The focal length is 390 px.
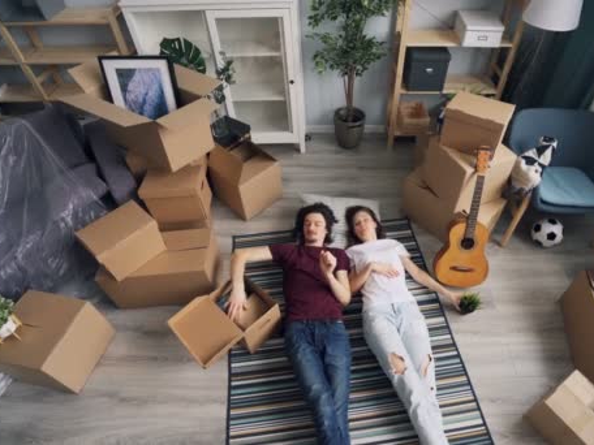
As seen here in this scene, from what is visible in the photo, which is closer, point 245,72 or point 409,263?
point 409,263

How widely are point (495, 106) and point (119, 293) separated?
2.07 meters

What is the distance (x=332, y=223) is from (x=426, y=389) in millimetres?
953

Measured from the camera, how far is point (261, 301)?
1851 millimetres

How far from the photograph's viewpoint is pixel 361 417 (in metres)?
1.61

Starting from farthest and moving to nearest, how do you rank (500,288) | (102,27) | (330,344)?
(102,27) → (500,288) → (330,344)

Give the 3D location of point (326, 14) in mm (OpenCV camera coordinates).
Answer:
(175, -1191, 2209)

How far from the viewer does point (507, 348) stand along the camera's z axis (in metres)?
1.76

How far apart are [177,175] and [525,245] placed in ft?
6.65

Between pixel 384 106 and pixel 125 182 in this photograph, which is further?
pixel 384 106

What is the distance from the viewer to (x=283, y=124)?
9.50 feet

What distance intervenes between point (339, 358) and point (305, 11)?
2.10m

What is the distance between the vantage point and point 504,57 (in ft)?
8.16

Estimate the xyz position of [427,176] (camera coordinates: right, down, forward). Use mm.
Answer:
(751, -264, 2142)

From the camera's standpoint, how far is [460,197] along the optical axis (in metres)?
1.93

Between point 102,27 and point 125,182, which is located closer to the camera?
point 125,182

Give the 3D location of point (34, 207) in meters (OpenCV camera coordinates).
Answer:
(-1.25, -0.07, 2.00)

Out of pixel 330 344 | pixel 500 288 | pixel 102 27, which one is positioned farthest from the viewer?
pixel 102 27

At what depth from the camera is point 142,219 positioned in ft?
6.18

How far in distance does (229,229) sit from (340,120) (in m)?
1.14

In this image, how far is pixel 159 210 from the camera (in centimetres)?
214

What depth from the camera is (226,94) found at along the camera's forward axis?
103 inches

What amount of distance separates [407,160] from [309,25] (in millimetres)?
1146
